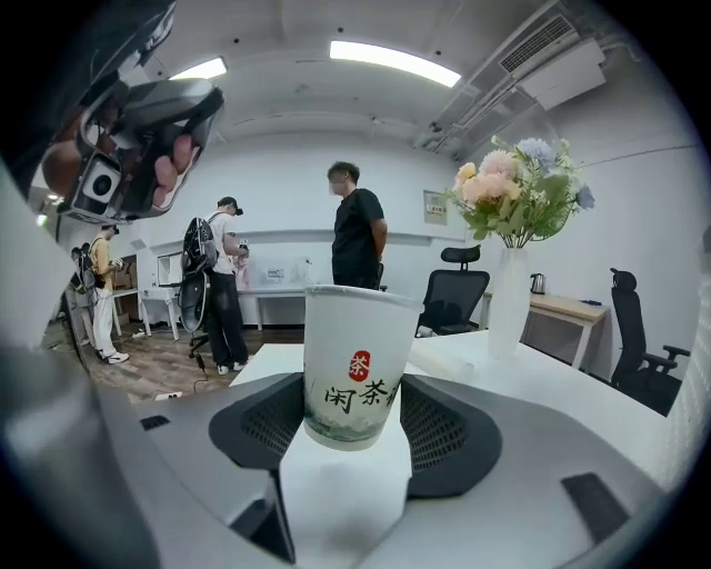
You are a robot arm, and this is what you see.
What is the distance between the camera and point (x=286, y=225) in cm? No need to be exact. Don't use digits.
Two hundred fifteen centimetres

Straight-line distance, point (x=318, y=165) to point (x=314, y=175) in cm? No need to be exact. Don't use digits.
Seventeen centimetres

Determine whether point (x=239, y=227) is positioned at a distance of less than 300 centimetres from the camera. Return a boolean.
True

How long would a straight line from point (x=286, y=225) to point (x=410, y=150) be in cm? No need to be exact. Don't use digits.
Two hundred thirty-two centimetres

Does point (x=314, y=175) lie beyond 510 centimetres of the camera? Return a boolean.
False

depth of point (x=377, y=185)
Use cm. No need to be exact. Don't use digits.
Two hundred twenty-two centimetres

